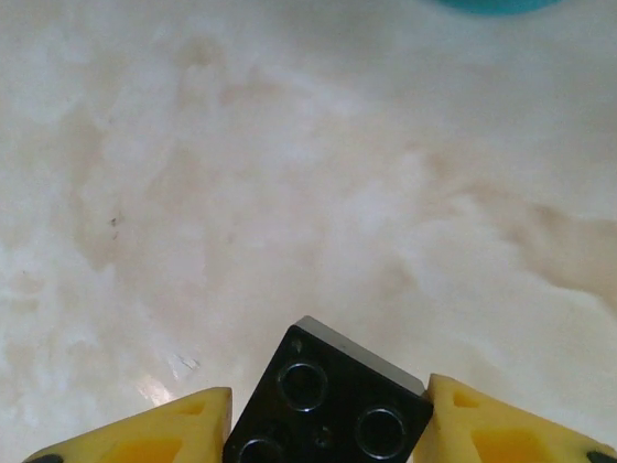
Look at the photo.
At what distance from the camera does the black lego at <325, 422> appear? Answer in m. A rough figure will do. Estimated at 0.08 m.
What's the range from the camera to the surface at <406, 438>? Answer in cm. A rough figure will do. It's about 8 cm away.
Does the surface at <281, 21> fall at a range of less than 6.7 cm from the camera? no
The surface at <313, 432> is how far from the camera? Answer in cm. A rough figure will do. 8 cm, roughly.
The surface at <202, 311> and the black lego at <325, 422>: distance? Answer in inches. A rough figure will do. I'd say 3 in.
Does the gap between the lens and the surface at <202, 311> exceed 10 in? no
